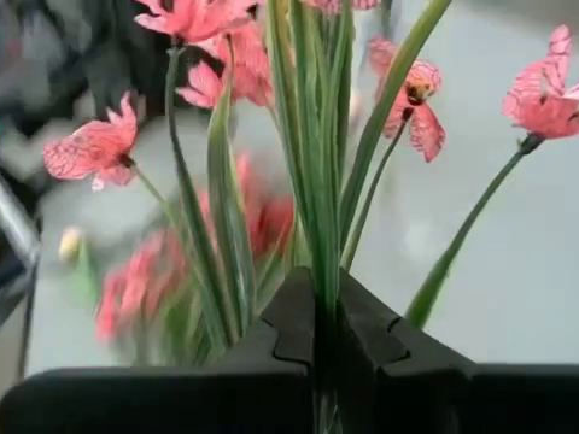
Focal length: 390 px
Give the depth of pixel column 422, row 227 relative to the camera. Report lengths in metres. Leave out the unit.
0.370
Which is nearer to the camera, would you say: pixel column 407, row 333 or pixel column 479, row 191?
pixel column 407, row 333
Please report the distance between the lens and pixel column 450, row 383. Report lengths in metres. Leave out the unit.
0.040
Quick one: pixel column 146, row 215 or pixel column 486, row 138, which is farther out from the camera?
pixel column 146, row 215
